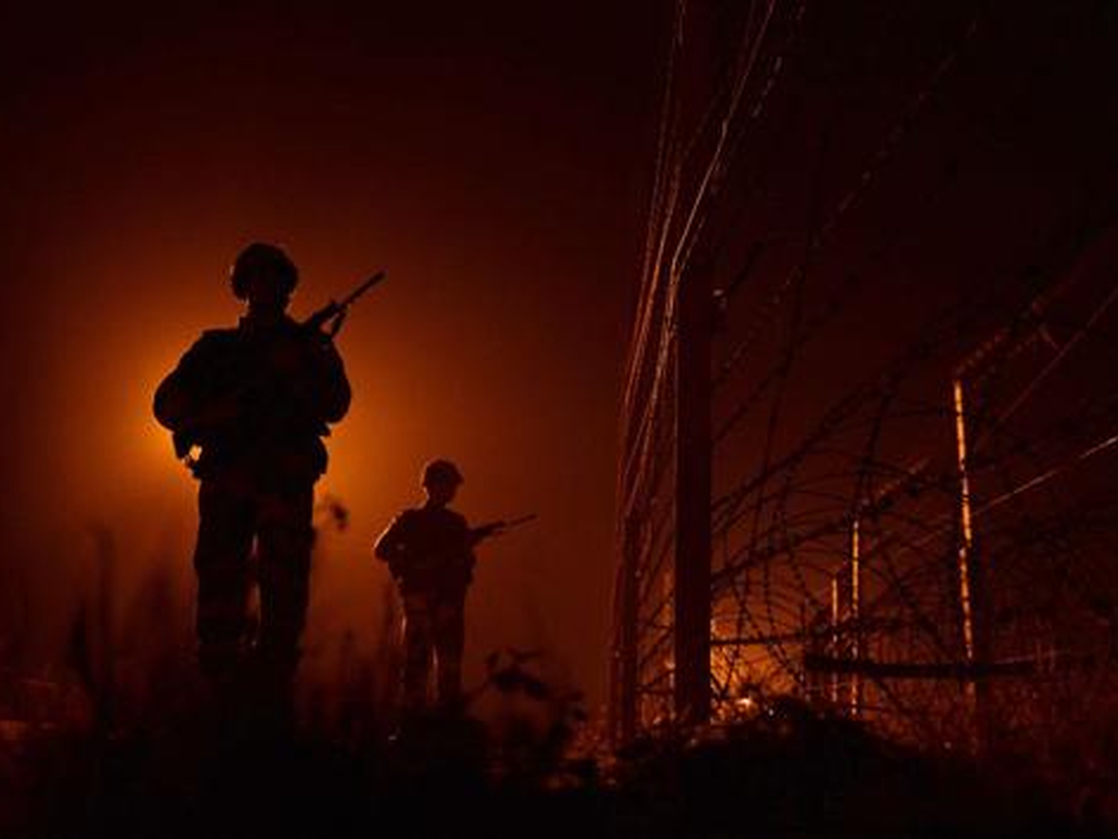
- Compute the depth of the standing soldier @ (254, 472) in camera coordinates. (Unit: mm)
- about 4766 mm
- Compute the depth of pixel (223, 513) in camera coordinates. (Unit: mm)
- about 4707 mm
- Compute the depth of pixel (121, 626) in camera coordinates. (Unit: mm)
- about 2863 mm
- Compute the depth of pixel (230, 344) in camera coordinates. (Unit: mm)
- about 4975 mm
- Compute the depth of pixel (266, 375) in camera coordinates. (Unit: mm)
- about 4874 mm
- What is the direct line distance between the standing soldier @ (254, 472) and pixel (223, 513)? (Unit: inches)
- about 7.2 in
